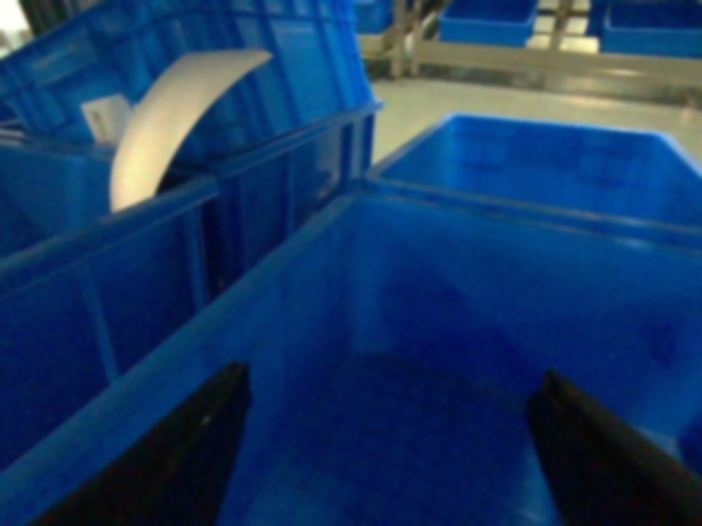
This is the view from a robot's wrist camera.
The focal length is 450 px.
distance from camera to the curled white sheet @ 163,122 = 0.349 m
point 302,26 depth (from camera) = 0.557 m
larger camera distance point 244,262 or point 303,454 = point 244,262
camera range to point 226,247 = 0.440 m
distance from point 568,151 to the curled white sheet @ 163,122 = 0.569 m
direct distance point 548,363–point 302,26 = 0.492 m
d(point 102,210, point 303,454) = 0.308 m
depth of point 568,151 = 0.662 m
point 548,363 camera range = 0.364 m
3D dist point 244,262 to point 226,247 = 0.032 m
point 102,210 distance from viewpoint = 0.433 m
